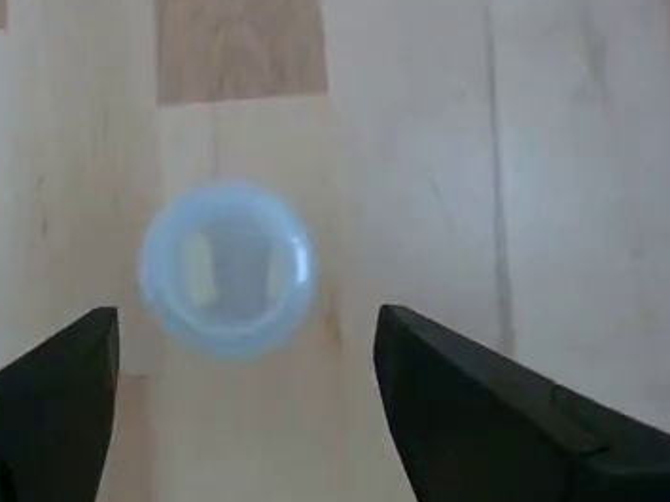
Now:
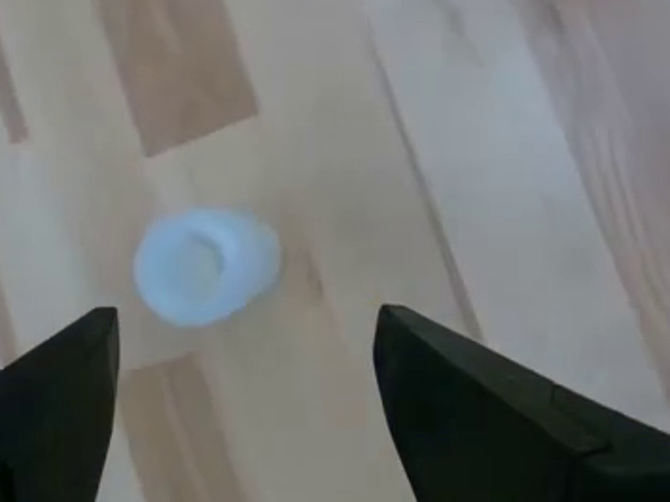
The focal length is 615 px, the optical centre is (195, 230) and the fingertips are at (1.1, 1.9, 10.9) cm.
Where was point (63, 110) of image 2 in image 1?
[64, 9]
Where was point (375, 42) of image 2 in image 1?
[493, 51]
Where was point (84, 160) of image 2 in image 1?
[73, 81]
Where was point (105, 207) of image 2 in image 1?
[83, 150]
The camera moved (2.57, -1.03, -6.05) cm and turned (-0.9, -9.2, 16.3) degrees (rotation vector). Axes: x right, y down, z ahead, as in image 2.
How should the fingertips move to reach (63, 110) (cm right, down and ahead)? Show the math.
Same point in image 1: (64, 9)
Lens distortion: small
Without the rotation = (64, 9) rotated by (0.9, 9.2, -16.3) degrees = (107, 36)
Disparity in y = 36 − 110 = -74 px
Pixels from centre = 36 − 230 = -194 px
Depth = (focal length × move down − pixels from centre × move ahead) ÷ disparity = (615 × (-1.03) − (-194) × (-6.05)) ÷ (-74) = (-633.45 − 1173.7) ÷ (-74) = -1807.15 ÷ (-74) = 24.4 cm
Right of the camera = (x − centre x) × depth ÷ focal length = (63 − 195) × 24.4 ÷ 615 = -5.2 cm
Down from the camera = (y − centre y) × depth ÷ focal length = (110 − 230) × 24.4 ÷ 615 = -4.8 cm
From the fingertips = (right, down, depth) − fingertips = (-5.2, -4.8, 24.4) − (1.1, 1.9, 10.9) = (-6.3, -6.7, 13.5) cm
Between the fingers? no
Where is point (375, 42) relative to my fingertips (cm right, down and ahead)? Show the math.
Same point in image 1: (493, 51)
Lens distortion: small
Without the rotation = (493, 51) rotated by (0.9, 9.2, -16.3) degrees = (554, -75)
Disparity in x = 554 − 375 = 179 px
Pixels from centre = 554 − 195 = 359 px
Depth = (focal length × move right − pixels from centre × move ahead) ÷ disparity = (615 × 2.57 − 359 × (-6.05)) ÷ 179 = (1580.55 − (-2171.95)) ÷ 179 = 3752.5 ÷ 179 = 21.0 cm
Right of the camera = (x − centre x) × depth ÷ focal length = (375 − 195) × 21.0 ÷ 615 = 6.1 cm
Down from the camera = (y − centre y) × depth ÷ focal length = (42 − 230) × 21.0 ÷ 615 = -6.4 cm
From the fingertips = (right, down, depth) − fingertips = (6.1, -6.4, 21.0) − (1.1, 1.9, 10.9) = (5.0, -8.3, 10.1) cm
Between the fingers? no
